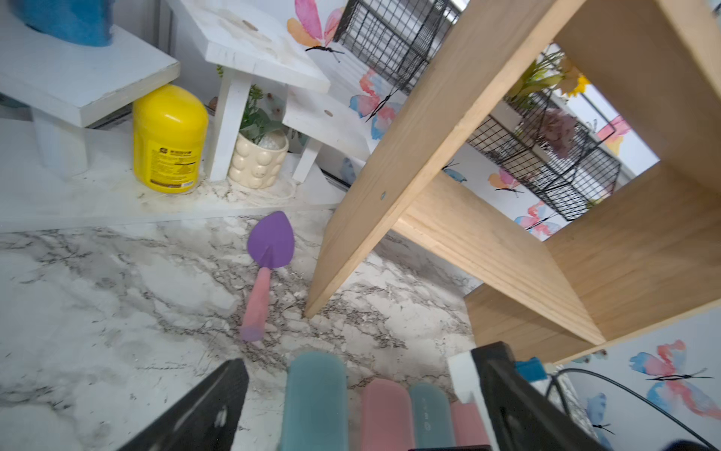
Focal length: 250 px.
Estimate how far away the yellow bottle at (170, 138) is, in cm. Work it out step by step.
Real size ≈ 12.6 cm
Opposite edges: (170, 85), (170, 192)
Size in pixels = 192 - 85 = 107 px
Distance from the camera = focal length × real size / size in pixels = 250 × 12.6 / 107 = 29.4 cm
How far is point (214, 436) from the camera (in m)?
0.081
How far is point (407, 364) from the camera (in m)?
0.411
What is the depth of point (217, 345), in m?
0.288
